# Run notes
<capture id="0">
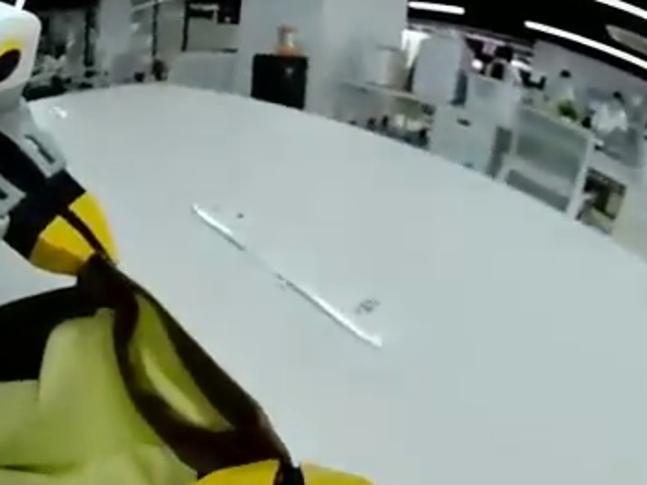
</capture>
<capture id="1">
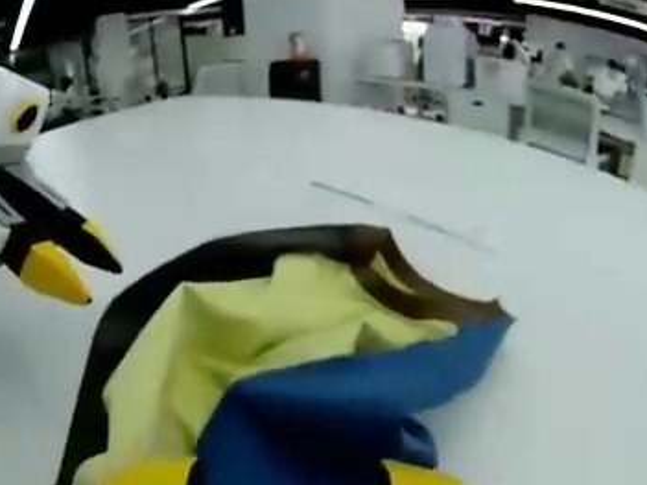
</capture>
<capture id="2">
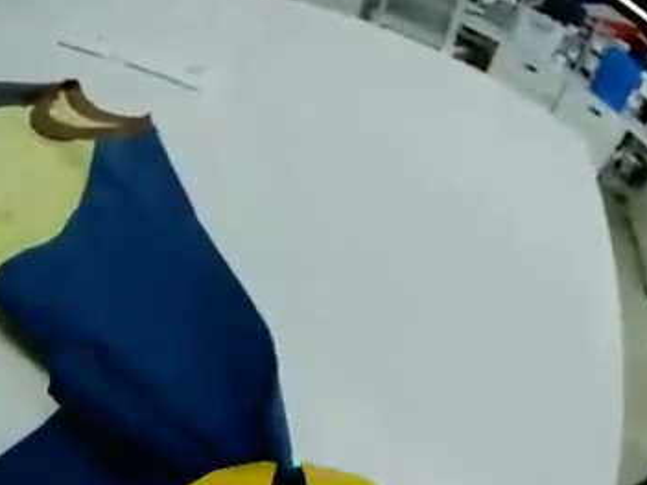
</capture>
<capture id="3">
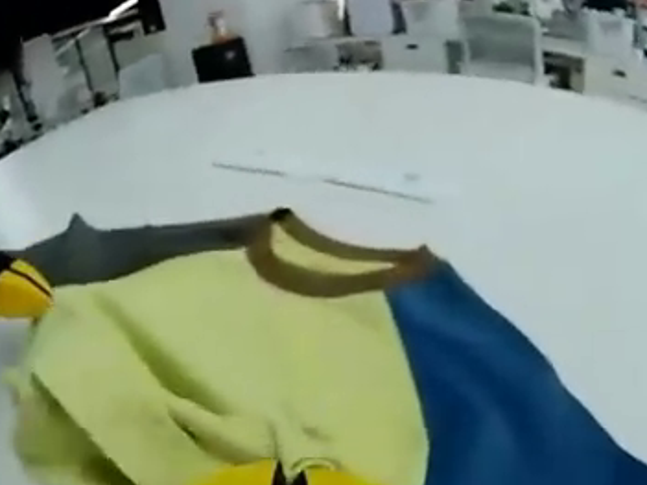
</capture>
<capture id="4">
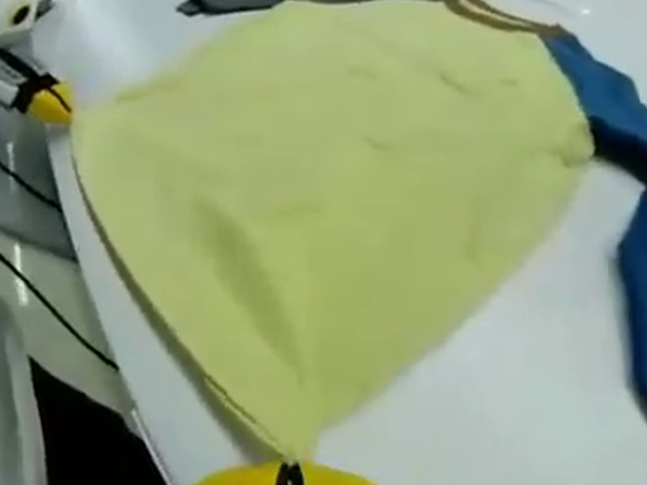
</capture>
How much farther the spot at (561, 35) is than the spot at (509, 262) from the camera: 124mm.
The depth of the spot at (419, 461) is 121mm.
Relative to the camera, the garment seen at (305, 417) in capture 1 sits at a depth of 143mm.
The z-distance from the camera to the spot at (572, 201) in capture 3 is 293mm.
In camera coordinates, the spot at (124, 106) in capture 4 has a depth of 316mm.
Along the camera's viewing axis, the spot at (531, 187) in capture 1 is 578mm out.
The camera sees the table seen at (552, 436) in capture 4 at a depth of 117mm.
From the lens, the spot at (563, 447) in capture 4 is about 113mm away.
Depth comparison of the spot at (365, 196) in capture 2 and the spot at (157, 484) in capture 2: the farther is the spot at (365, 196) in capture 2.
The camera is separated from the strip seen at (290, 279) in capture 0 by 350mm.
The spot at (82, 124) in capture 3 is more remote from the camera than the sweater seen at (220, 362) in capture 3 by 1063mm.
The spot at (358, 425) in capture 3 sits 149mm from the camera.
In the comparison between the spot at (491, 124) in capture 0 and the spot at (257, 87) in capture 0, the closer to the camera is the spot at (491, 124) in capture 0.
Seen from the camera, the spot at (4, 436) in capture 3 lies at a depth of 153mm.
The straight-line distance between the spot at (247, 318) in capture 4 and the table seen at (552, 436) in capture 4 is 137mm.
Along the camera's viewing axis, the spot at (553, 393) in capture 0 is 259mm out.
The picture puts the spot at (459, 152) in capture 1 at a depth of 735mm.
